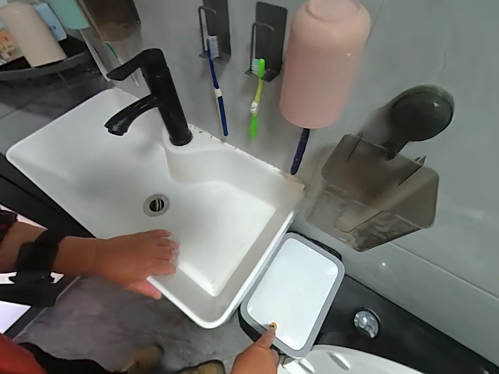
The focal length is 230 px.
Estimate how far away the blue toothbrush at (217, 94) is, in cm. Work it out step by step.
Opposite edges: (207, 38), (226, 136)
True size across the view ≈ 16.5 cm
Apparent size = √((226 − 207)² + (136 − 38)²) = 100 px
Distance = focal length × true size ÷ apparent size = 230 × 16.5 ÷ 100 = 38.0 cm
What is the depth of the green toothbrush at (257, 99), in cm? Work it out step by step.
Opposite edges: (261, 58), (250, 139)
True size across the view ≈ 12.4 cm
Apparent size = √((261 − 250)² + (139 − 58)²) = 82 px
Distance = focal length × true size ÷ apparent size = 230 × 12.4 ÷ 82 = 34.8 cm
